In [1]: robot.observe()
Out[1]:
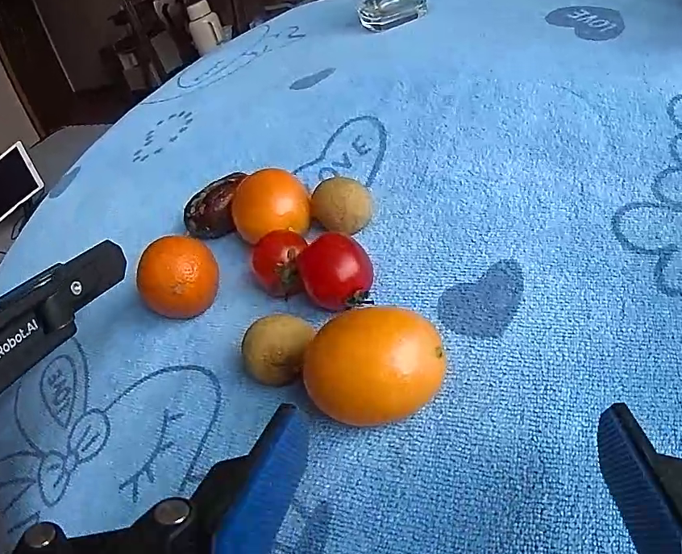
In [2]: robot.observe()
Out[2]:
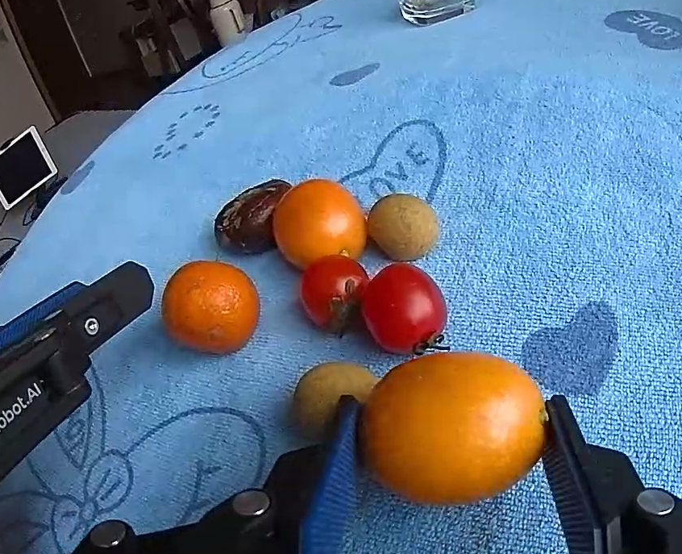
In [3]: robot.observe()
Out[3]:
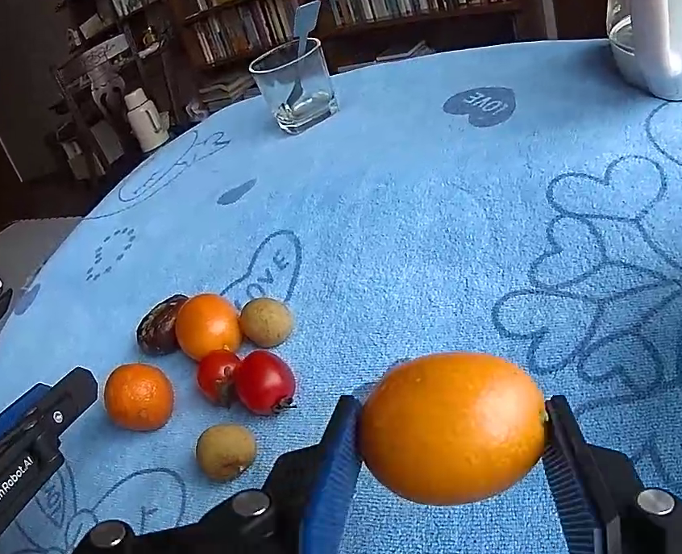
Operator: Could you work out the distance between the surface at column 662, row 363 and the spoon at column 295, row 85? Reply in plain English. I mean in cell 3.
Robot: The distance separating the surface at column 662, row 363 and the spoon at column 295, row 85 is roughly 39.1 centimeters.
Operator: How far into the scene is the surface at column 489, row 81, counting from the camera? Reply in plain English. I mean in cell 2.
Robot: The camera depth at the surface at column 489, row 81 is 26.5 centimeters.
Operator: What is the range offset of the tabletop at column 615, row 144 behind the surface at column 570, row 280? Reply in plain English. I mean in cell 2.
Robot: Compared with the surface at column 570, row 280, the tabletop at column 615, row 144 is farther from the lens by 3.7 centimeters.
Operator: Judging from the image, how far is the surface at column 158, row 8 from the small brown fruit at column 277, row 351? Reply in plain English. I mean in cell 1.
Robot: Going straight from the surface at column 158, row 8 to the small brown fruit at column 277, row 351 covers 222.8 centimeters.
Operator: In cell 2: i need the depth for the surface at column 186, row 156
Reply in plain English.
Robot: The camera depth at the surface at column 186, row 156 is 31.7 centimeters.
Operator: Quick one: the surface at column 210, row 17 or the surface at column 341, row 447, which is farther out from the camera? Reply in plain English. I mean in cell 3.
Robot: Between the surface at column 210, row 17 and the surface at column 341, row 447, the one that lies farther from the camera is the surface at column 210, row 17.
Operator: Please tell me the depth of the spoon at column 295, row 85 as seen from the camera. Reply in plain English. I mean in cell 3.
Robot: The spoon at column 295, row 85 is at a depth of 44.4 centimeters.
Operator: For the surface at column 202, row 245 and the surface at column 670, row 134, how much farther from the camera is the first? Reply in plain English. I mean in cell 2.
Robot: Along the optical axis, the surface at column 202, row 245 is offset behind the surface at column 670, row 134 by 5.7 centimeters.
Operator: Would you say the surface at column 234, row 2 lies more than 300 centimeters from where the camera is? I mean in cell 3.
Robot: No.
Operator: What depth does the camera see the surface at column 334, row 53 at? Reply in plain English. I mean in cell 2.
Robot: Seen from the camera, the surface at column 334, row 53 lies at a depth of 36.9 centimeters.
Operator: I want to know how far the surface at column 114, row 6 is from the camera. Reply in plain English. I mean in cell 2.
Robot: The distance from the camera to the surface at column 114, row 6 is 333.5 centimeters.
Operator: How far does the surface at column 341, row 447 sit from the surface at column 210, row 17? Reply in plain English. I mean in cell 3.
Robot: The Euclidean distance from the surface at column 210, row 17 to the surface at column 341, row 447 measures 245.6 centimeters.
